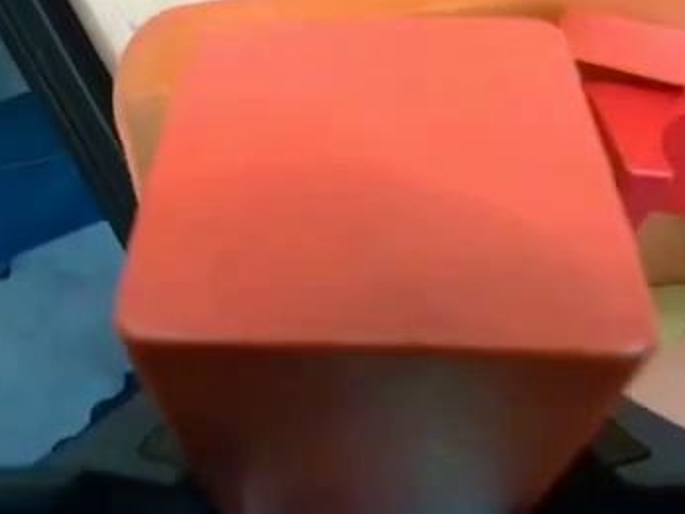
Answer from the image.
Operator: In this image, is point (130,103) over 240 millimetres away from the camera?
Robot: nope
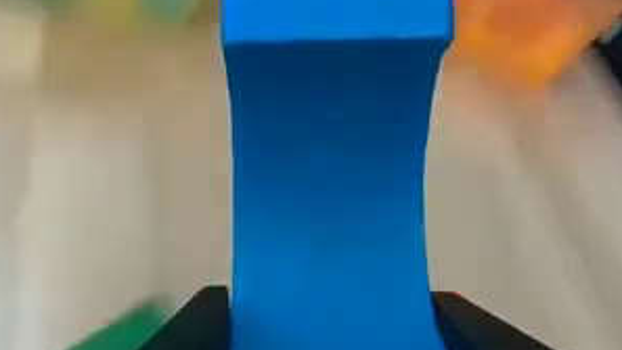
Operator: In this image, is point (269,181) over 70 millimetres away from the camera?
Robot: yep
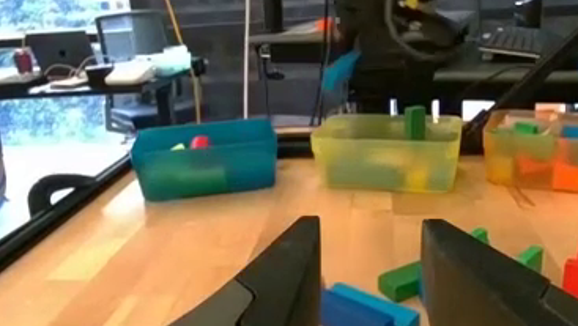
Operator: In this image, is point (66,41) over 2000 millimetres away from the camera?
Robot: yep
